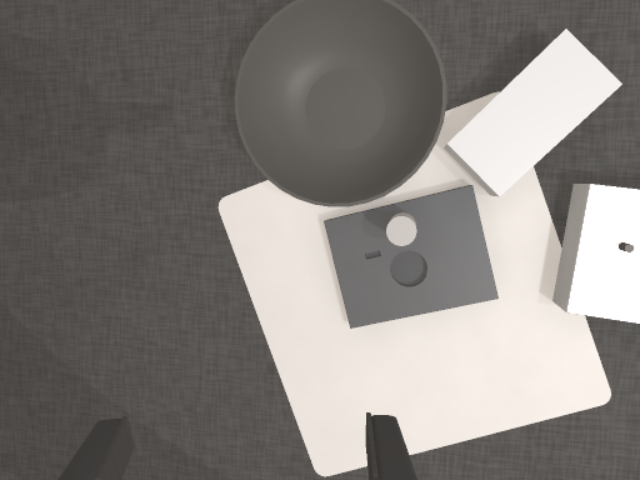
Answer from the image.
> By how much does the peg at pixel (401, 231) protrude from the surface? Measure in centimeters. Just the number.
5.3
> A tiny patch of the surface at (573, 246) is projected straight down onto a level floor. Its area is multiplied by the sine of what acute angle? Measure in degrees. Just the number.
1
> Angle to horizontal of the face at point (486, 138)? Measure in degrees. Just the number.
0
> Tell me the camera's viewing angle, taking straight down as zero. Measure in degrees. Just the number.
11
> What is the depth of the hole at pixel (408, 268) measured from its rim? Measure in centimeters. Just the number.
0.9
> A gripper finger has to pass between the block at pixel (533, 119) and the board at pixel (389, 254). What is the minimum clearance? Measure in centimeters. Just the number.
0.6
